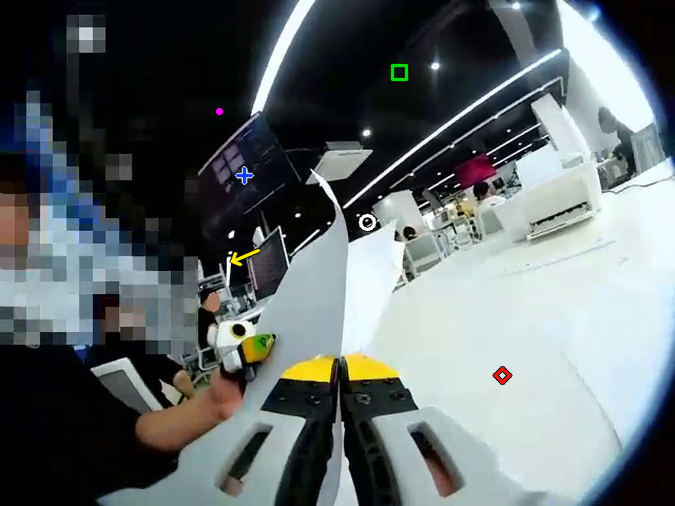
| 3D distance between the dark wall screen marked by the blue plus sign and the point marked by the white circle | 4.65m |
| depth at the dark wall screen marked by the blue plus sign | 0.80m |
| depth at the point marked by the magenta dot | 1.83m |
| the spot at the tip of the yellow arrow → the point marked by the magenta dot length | 3.63m |
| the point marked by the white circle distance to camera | 5.29m |
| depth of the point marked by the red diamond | 0.15m |
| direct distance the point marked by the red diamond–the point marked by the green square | 3.23m |
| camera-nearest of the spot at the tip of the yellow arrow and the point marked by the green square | the point marked by the green square |
